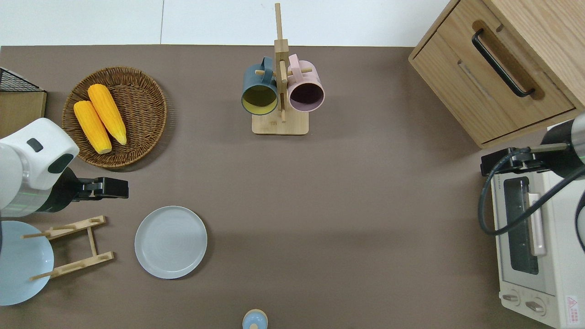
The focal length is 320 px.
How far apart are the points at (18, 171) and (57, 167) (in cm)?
4.3
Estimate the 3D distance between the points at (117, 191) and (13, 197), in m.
0.151
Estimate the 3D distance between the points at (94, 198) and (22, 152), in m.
0.145
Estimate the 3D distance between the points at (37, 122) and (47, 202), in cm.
10.8
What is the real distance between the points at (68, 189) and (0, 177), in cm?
10.9
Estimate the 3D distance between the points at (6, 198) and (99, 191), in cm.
12.6
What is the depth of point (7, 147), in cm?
37.3
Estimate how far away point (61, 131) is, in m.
0.416
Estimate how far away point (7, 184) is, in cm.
35.9
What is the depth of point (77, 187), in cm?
47.3
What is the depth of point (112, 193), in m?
0.506
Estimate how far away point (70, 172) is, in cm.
46.8
